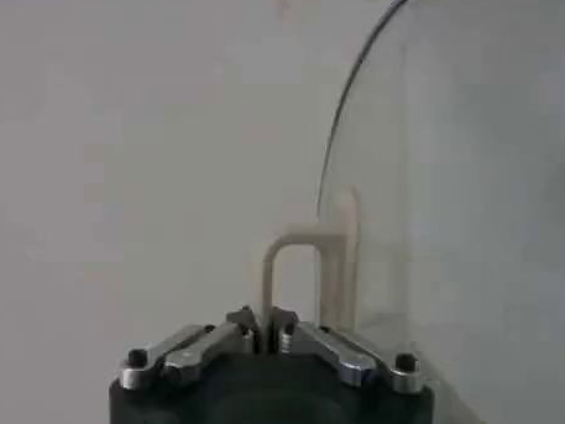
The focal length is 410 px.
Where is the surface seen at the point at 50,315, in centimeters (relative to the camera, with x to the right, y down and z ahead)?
(-36.4, 16.3, 60.1)

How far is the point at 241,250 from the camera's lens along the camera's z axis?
59.6 centimetres

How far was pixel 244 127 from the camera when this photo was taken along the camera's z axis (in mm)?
565

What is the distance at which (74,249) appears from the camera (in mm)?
585

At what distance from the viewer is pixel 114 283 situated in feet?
1.958

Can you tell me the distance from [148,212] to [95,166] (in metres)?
0.101

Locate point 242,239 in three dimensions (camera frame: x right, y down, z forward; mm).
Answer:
(-59, 40, 593)

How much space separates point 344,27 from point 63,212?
47.3cm

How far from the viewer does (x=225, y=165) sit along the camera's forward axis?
0.573 meters

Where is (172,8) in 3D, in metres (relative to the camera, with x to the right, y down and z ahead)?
(-0.147, -0.271, 0.528)

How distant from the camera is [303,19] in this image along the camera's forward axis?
21.38 inches

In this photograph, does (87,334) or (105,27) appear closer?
(105,27)

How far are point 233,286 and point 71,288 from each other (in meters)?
0.251

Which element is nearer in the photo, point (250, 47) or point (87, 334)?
point (250, 47)

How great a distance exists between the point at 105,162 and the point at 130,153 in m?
0.039

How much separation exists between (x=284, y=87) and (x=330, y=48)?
0.077 metres

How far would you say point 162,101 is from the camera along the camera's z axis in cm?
55.2

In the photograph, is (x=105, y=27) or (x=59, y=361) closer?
(x=105, y=27)

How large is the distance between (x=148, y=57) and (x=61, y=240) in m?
0.298

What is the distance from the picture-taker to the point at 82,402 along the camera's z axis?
625 millimetres

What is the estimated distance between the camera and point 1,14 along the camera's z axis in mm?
515
